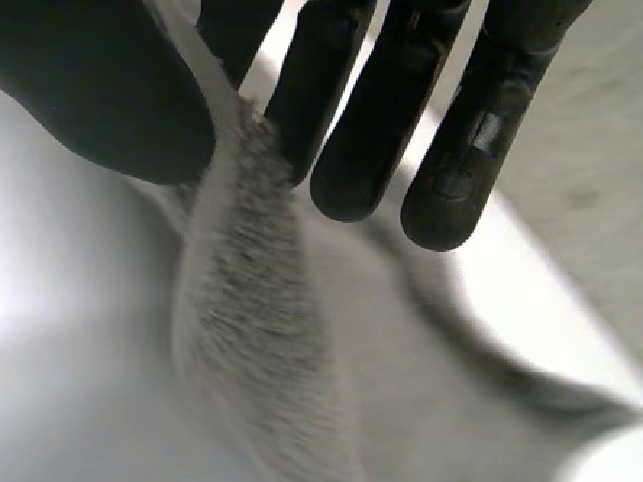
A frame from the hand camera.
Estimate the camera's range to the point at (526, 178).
69.1 cm
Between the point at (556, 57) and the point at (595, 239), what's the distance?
20.6 cm
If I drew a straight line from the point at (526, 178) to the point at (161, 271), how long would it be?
52.7 cm
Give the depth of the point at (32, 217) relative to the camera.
25.0 cm
